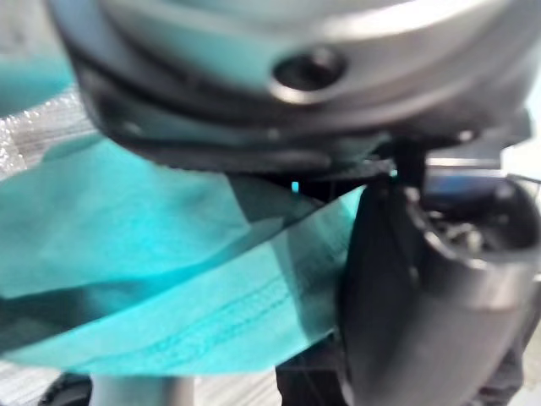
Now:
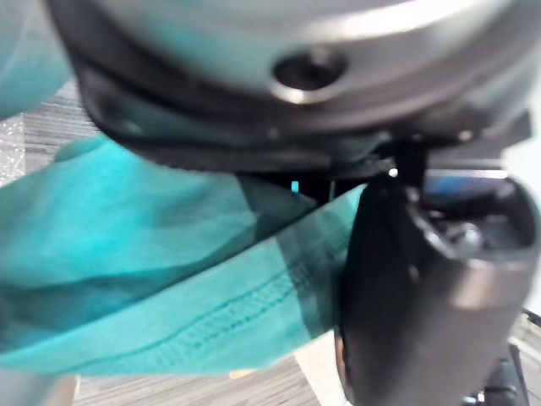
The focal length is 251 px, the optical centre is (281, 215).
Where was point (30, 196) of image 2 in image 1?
[35, 230]
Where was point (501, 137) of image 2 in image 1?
on the gripper
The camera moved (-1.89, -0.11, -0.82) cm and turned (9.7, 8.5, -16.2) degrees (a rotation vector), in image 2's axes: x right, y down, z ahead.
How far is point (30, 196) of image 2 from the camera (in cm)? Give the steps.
In image 1: (35, 230)
Lens distortion: small
Without the rotation = (35, 230) rotated by (-9.7, -8.5, 16.2) degrees = (-50, 191)
Shift in x = -50 - 30 = -80 px
Pixels from centre = -50 - 281 = -331 px
Depth = (focal length * move right - pixels from centre * move ahead) / shift = (251 * (-1.89) - (-331) * (-0.82)) / (-80) = (-474.39 - 271.42) / (-80) = -745.81 / (-80) = 9.3 cm
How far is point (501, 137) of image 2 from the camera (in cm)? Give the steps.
In image 1: it moves with the camera, so can't triangulate
Depth by eye: about 4.8 cm
